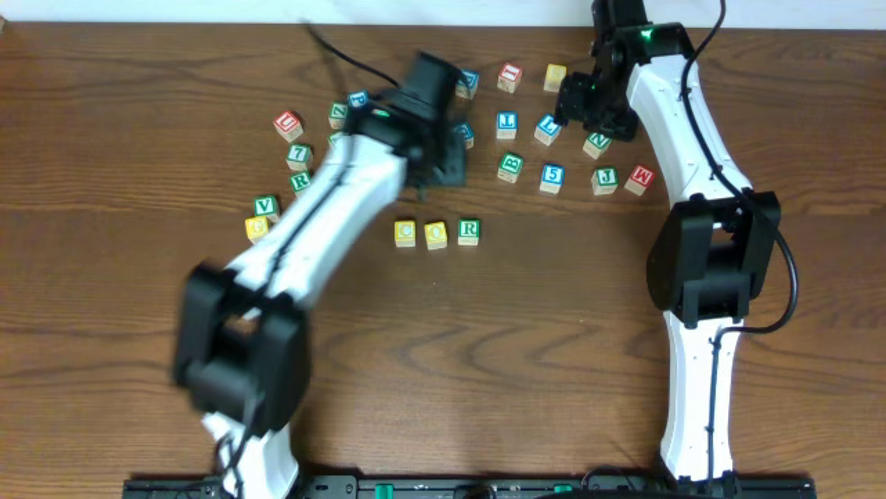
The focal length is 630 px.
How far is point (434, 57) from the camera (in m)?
0.626
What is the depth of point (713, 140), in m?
0.600
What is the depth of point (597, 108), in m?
0.813
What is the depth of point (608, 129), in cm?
84.9
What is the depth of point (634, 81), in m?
0.663
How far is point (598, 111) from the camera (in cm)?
81.6
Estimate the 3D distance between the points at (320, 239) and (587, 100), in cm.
47.8
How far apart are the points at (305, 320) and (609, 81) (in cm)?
45.4
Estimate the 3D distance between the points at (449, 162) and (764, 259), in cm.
35.3
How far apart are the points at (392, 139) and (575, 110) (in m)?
0.366
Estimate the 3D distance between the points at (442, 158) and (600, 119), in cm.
24.0
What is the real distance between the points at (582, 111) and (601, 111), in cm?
3.7
